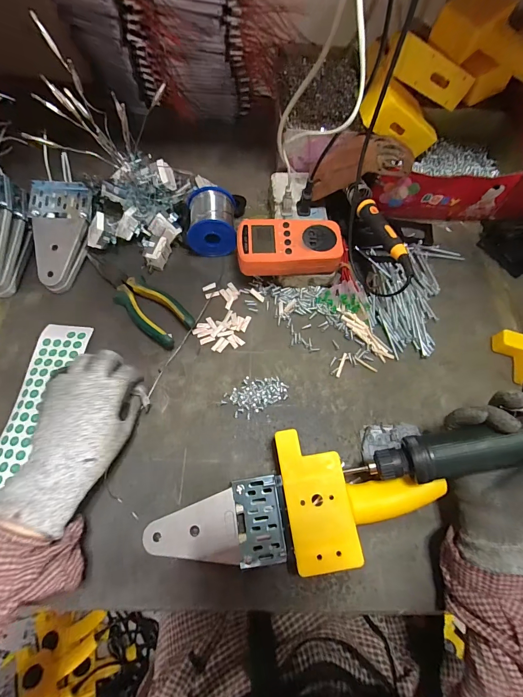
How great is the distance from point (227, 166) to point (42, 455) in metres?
0.502

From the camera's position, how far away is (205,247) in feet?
1.477

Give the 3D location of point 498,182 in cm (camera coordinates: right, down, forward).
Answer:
(32.4, -22.7, 45.4)

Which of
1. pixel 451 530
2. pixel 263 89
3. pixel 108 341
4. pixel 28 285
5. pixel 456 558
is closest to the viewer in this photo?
pixel 456 558

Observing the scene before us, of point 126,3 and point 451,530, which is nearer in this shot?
point 451,530

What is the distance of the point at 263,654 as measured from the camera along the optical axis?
1.286 ft

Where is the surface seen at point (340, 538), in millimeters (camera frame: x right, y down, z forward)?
(72, 172, 301)

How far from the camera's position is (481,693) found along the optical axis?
287 millimetres

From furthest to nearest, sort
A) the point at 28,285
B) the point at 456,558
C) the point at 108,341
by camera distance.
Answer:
1. the point at 28,285
2. the point at 108,341
3. the point at 456,558

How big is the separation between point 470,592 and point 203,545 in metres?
0.237

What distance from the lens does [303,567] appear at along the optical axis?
0.295 m

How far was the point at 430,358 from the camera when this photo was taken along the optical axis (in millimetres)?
423

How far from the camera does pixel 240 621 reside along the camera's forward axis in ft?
1.412

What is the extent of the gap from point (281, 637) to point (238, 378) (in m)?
0.320

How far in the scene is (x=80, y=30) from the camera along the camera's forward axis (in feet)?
1.651

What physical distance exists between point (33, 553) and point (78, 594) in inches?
3.96

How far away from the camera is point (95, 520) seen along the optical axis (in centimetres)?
33.3

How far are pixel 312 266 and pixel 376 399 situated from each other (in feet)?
0.587

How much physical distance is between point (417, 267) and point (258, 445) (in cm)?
33.1

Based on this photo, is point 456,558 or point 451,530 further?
point 451,530

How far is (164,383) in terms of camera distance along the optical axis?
397mm

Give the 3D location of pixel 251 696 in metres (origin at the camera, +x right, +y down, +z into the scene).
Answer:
(-0.011, 0.381, 0.364)

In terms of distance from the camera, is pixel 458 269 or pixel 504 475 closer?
pixel 504 475
